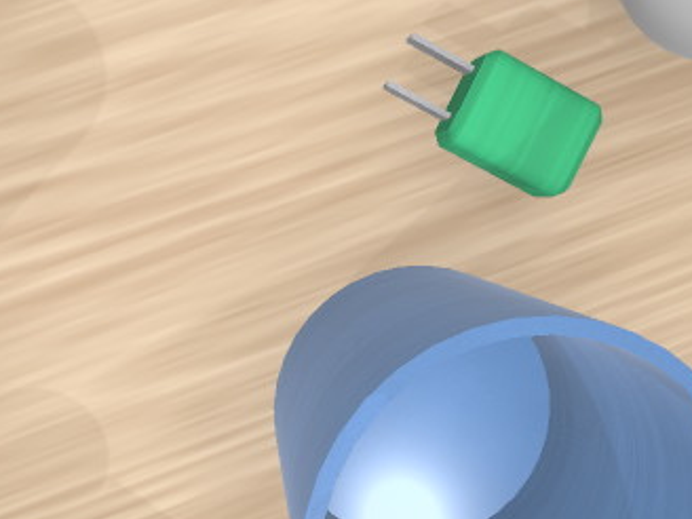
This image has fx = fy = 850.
Q1. Checking: how far is the charger at [511, 121] from my camera right now? (in centimetres)
A1. 20.1

Q2. camera to pixel [418, 486] distance pls
(in centimetres)
A2. 22.3

Q3. Range to pixel [482, 492]? (in centimetres)
A3. 22.6

Q4. The mug at [501, 490] — depth? (in centimetres)
A4. 22.6

Q5. Straight-line distance, the charger at [511, 121] to the mug at [501, 490]? (in centimetres)
A5. 9.7

Q6. what is distance of pixel [241, 186] to the camera
(in centimetres)
A6. 21.5

